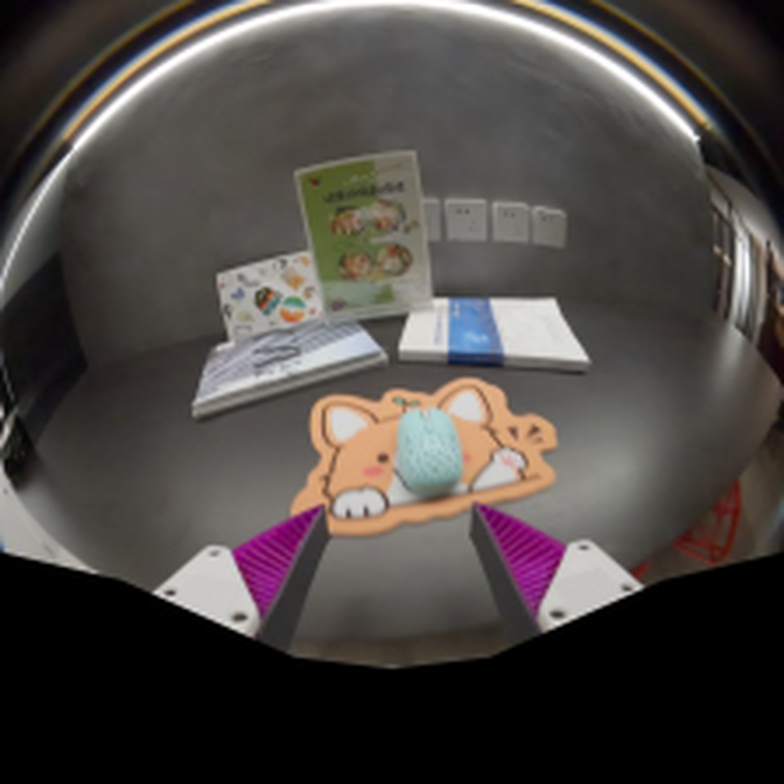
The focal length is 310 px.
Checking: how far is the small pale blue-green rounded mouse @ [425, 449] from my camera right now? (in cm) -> ~26.3 centimeters.
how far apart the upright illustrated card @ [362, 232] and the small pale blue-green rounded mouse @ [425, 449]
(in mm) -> ~412 millimeters.
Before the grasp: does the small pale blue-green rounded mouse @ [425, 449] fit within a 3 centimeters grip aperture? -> Nope.
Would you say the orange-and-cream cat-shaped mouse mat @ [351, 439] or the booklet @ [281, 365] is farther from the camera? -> The booklet.
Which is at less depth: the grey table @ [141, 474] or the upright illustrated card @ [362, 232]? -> The grey table.
